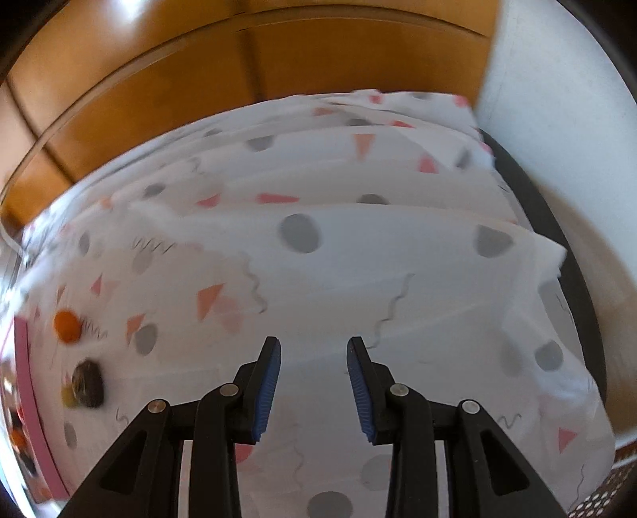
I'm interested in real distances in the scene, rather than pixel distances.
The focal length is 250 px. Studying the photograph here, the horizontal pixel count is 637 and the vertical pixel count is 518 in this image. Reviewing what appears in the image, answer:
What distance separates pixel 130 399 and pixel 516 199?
45.6 cm

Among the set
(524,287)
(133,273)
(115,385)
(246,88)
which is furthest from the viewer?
(246,88)

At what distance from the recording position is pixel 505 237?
12.3cm

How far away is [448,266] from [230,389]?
14.8cm

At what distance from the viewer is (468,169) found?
21.9cm

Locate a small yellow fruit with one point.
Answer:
[68,395]

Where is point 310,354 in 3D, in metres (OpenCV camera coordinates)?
(-0.002, 0.051, 0.160)

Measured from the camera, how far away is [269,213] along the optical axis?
170 millimetres

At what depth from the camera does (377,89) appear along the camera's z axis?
0.892 ft

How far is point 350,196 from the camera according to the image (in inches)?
8.38

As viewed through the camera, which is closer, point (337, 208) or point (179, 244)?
point (337, 208)

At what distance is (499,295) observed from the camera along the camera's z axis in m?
0.143

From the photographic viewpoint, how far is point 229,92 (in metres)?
0.248

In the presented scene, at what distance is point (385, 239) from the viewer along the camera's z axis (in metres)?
0.154

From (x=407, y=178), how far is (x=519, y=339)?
179mm

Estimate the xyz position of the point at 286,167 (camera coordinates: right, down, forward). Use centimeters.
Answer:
(-2.7, -10.8, 22.0)

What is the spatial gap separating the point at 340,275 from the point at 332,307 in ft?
0.077

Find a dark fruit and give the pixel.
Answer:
[90, 383]

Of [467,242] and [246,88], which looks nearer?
[467,242]
